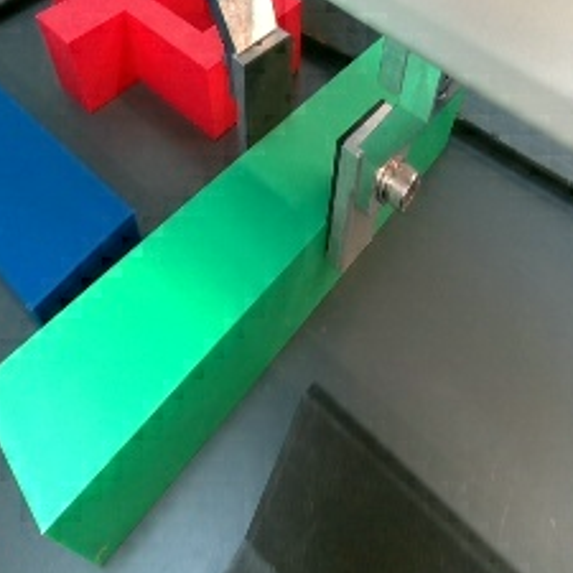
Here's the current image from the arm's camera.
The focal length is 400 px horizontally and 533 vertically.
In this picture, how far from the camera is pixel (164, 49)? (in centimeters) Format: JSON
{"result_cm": 19.3}
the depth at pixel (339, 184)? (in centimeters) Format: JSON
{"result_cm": 12.9}
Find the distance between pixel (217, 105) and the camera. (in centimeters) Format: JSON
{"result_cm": 19.2}
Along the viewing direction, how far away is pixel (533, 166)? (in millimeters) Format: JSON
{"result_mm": 190}
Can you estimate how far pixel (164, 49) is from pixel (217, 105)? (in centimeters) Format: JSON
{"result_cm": 3.4}
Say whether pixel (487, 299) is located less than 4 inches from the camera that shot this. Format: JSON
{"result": false}
